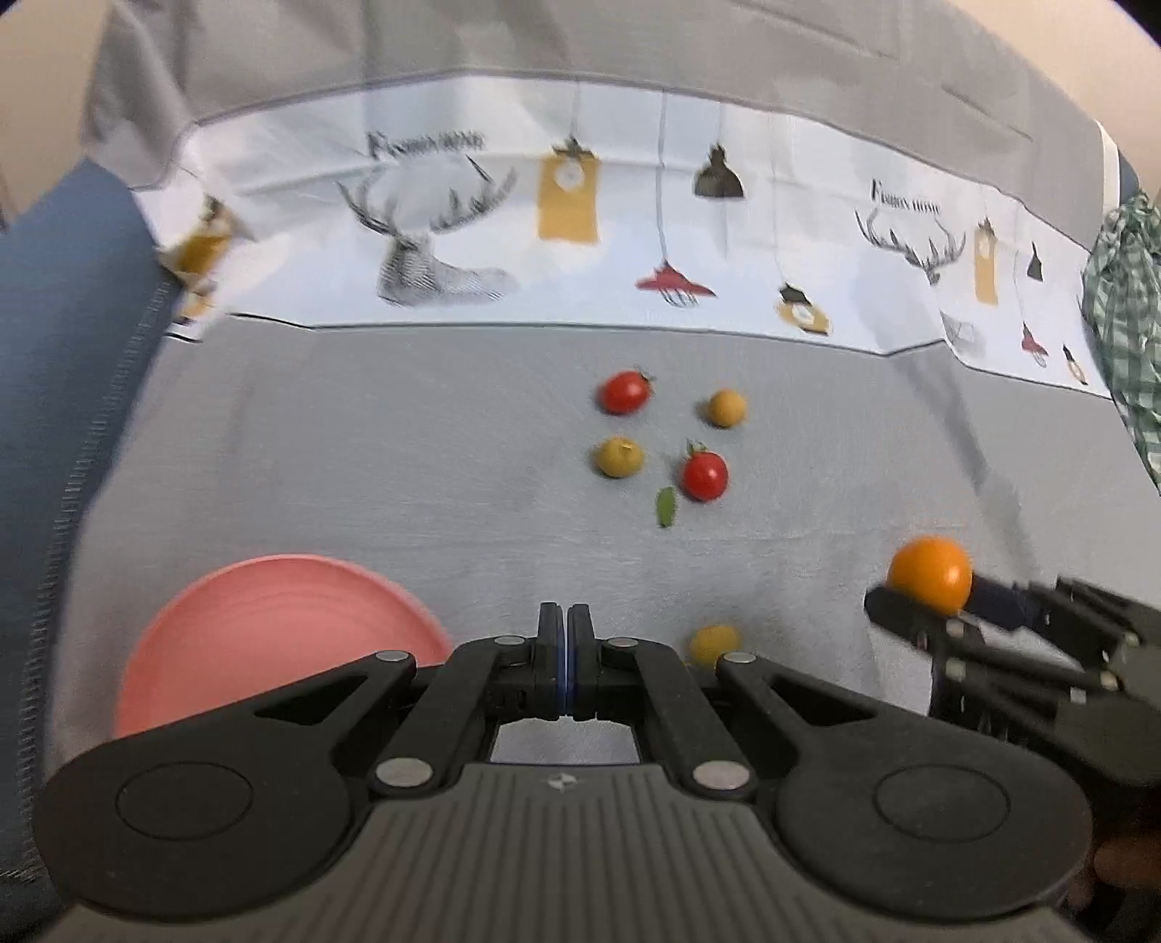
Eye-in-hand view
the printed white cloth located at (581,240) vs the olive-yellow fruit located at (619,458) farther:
printed white cloth
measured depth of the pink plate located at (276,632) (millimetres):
252
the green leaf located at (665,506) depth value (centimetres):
35
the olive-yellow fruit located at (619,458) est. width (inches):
1
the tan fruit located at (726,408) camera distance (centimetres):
38
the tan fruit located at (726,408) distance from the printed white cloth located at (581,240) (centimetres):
25
